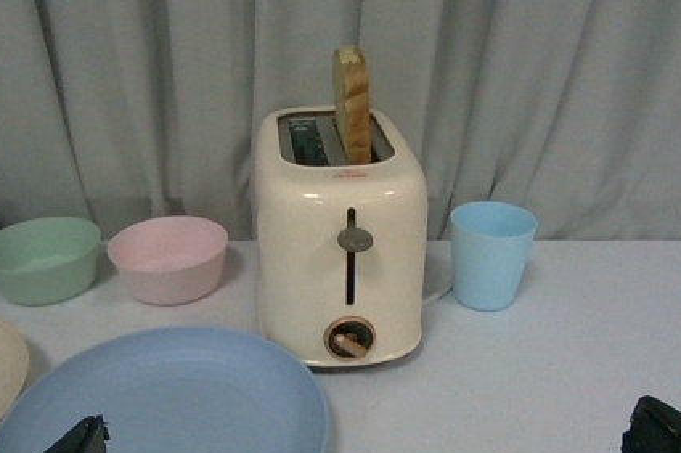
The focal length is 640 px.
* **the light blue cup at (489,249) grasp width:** 6.4 cm
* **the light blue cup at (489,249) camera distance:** 55.7 cm
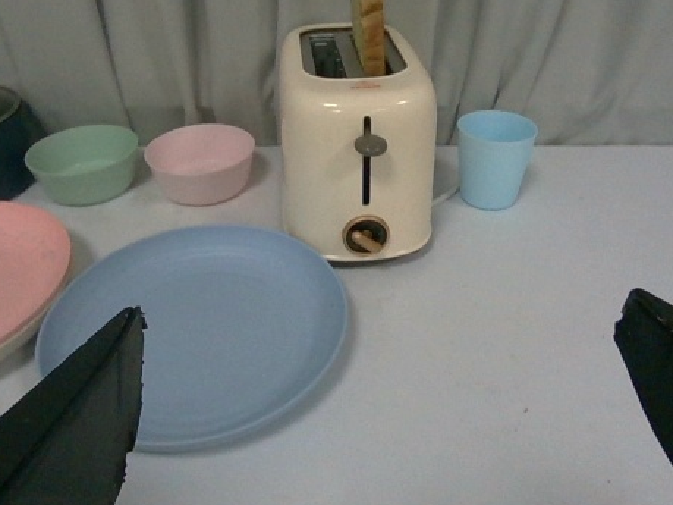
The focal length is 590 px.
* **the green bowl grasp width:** 11.3 cm
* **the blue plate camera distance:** 47.1 cm
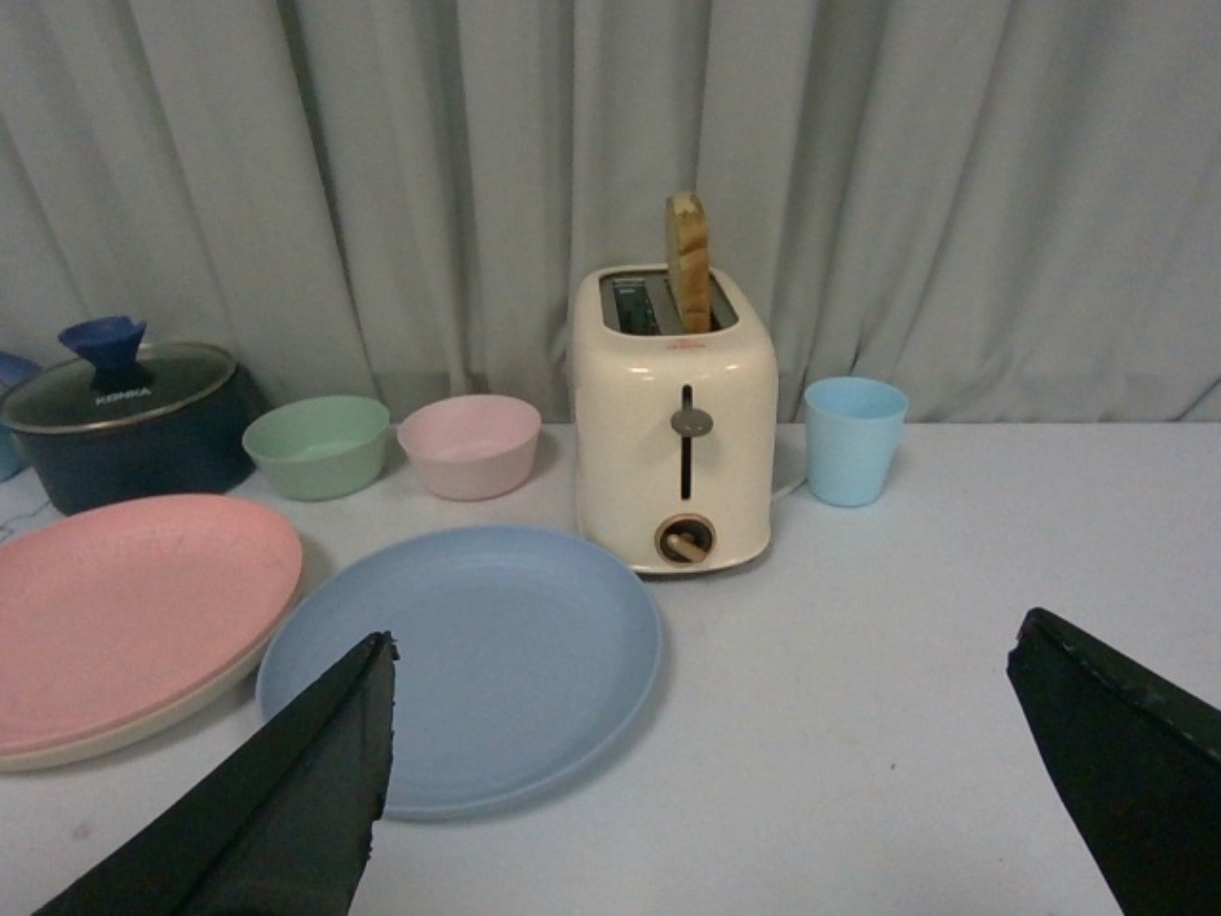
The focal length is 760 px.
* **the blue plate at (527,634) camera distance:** 47.3 cm
